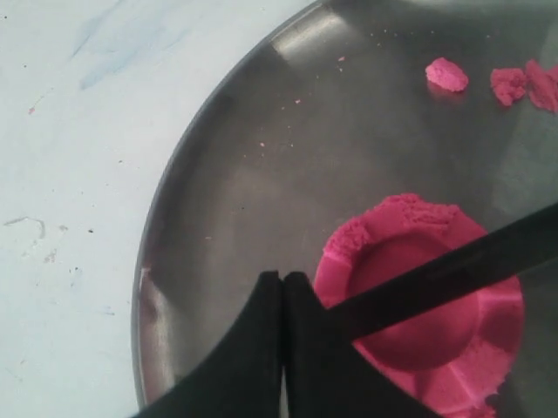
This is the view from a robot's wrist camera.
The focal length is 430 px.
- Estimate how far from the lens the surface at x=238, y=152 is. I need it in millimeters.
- Approx. 198 millimeters.
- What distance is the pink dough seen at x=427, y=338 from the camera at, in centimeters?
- Approx. 12.4 centimeters.
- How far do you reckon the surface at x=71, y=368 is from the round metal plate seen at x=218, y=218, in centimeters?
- Approx. 9.9 centimeters.
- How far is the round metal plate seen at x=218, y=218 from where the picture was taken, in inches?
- Approx. 7.6 inches.
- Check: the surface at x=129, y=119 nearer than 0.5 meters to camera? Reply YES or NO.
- YES.
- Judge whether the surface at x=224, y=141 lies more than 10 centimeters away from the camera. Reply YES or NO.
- YES.
